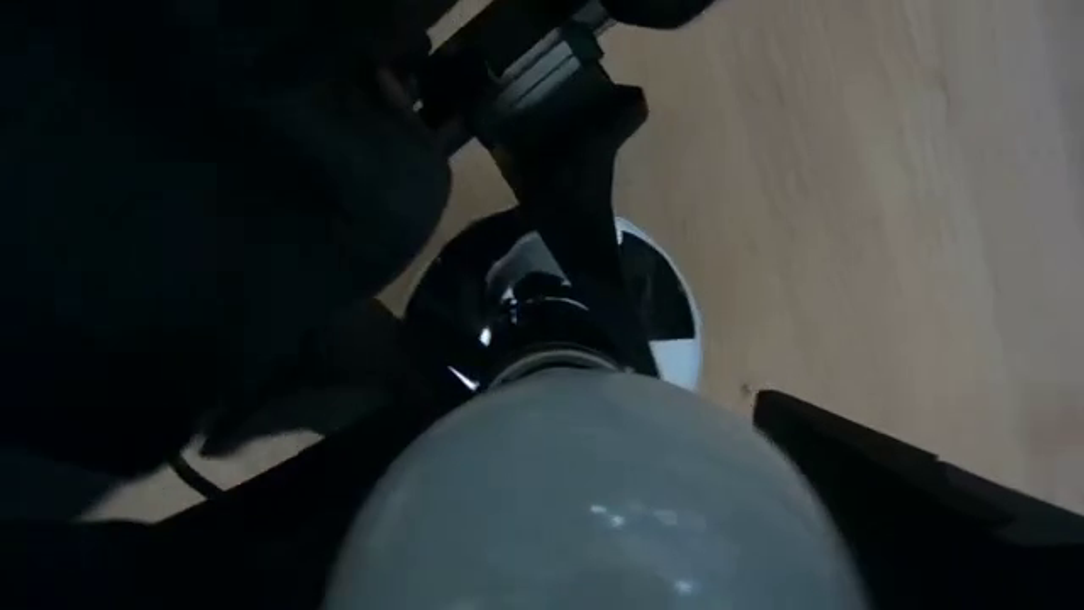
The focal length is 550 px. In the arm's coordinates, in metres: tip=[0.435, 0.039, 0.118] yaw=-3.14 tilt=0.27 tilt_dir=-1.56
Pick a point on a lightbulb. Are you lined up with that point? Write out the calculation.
Lightbulb: pixel (591, 492)
Where the gripper would land: (602, 402)
Error right in the picture ≈ -0.006 m
Error up in the picture ≈ 0.004 m
Picture right, in the arm's axes = (cos(yaw), sin(yaw)) = (cos(-3.14), sin(-3.14)) = (-1.000, -0.002)
Picture up, in the arm's axes = (-sin(yaw), cos(yaw)) = (0.002, -1.000)
Move = error right · picture right + error up · picture up = -0.006 · (-1.000, -0.002) + 0.004 · (0.002, -1.000) = (0.006, -0.004) m
New position = tip + move = (0.435, 0.039) + (0.006, -0.004) = (0.441, 0.035) m
Length of the move = √(0.006² + (-0.004)²) = 0.007 m
Lined up (within 0.02 m)? 0.007 < 0.02, so yes
